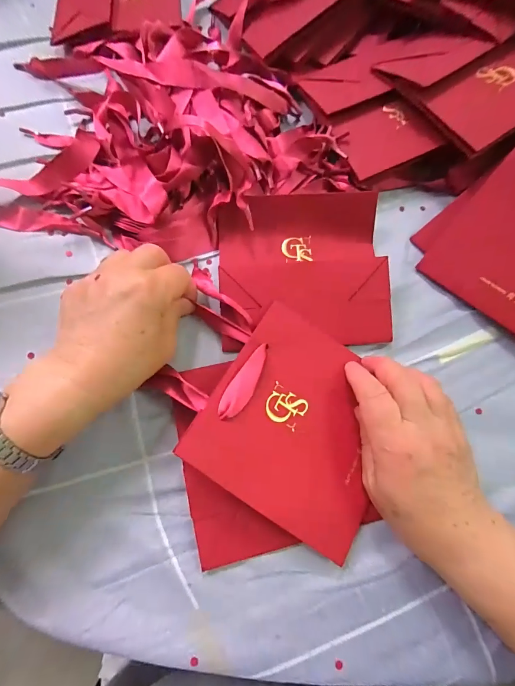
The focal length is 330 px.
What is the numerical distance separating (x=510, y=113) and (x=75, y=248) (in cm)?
40.0

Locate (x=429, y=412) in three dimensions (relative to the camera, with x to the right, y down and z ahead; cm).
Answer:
(11.6, 4.7, 22.1)

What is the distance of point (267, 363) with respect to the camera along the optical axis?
257 mm

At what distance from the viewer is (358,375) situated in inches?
9.84

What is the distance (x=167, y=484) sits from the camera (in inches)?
9.60

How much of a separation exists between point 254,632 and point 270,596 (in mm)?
23

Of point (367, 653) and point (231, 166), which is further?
point (231, 166)

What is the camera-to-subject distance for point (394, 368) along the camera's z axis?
24.5 cm

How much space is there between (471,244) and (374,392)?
0.544ft

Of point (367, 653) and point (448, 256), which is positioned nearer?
point (367, 653)

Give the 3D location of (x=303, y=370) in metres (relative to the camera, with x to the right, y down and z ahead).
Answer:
(0.037, 0.022, 0.263)

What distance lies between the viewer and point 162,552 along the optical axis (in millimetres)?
233

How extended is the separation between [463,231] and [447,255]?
22 millimetres

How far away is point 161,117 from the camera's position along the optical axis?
0.309 m

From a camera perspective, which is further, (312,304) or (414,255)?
(414,255)

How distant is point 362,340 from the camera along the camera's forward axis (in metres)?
0.273

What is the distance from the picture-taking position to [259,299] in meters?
0.272

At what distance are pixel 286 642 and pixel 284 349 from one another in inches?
7.88

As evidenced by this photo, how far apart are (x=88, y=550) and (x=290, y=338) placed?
0.690ft

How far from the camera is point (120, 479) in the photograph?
0.799 feet

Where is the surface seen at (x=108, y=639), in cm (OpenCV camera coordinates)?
(-9.6, 19.2, 21.4)
